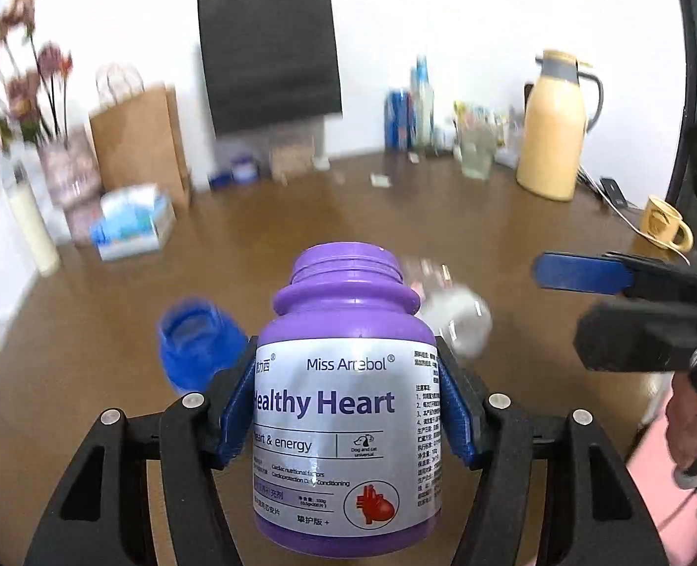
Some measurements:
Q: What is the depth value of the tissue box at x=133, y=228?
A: I'd estimate 389 millimetres.
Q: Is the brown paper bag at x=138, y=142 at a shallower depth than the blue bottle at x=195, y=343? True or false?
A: false
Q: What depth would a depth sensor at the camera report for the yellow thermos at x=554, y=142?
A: Its depth is about 440 millimetres.
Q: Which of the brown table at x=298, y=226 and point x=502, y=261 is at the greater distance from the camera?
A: The brown table at x=298, y=226 is the farther one.
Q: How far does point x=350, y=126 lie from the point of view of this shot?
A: The depth is 699 millimetres.
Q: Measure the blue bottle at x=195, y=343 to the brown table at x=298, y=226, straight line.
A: Around 314 millimetres, point to point.
